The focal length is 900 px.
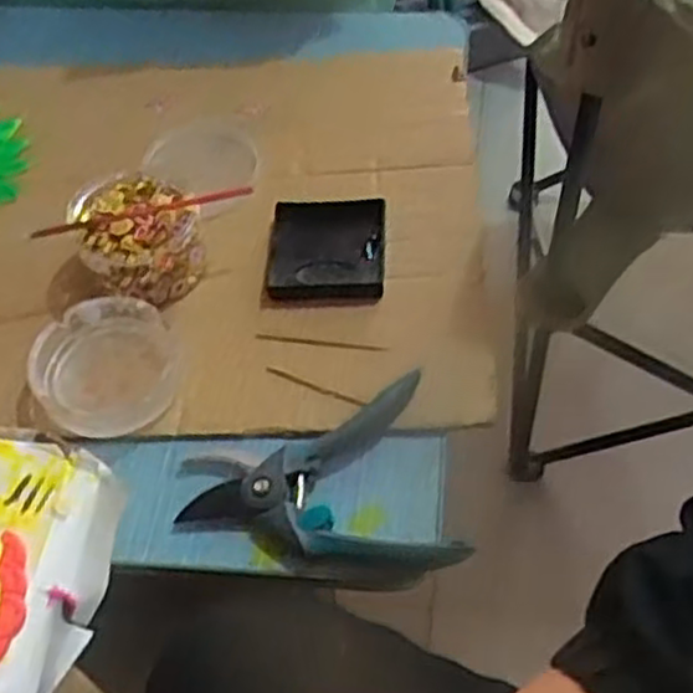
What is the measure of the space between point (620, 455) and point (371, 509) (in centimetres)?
46.6

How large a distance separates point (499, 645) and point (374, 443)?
0.43 m

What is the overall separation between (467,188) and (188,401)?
0.30 meters

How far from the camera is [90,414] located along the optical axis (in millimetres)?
647

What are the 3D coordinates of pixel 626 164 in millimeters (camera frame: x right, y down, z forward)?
(221, -143, 705)

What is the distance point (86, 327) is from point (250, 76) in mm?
315

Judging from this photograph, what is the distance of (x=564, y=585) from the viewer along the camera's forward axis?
964 mm

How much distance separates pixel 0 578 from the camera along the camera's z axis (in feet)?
1.41

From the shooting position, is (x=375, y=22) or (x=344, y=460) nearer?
(x=344, y=460)

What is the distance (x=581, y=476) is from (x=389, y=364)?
1.390ft

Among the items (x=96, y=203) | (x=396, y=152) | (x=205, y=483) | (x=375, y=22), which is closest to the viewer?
(x=205, y=483)

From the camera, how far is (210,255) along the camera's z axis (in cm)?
74.6

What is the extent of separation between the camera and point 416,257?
72.7cm

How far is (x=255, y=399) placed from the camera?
0.67 metres

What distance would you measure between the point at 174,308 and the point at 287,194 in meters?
0.16

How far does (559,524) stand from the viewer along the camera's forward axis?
0.99 meters

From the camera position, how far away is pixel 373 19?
956 mm

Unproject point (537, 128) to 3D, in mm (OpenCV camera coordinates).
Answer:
(245, -280, 1157)

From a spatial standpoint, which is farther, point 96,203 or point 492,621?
point 492,621

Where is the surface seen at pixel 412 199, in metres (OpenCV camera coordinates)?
(0.056, -0.124, 0.764)

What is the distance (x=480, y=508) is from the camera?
0.99m

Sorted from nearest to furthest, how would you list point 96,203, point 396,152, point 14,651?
1. point 14,651
2. point 96,203
3. point 396,152

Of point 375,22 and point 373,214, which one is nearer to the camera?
point 373,214
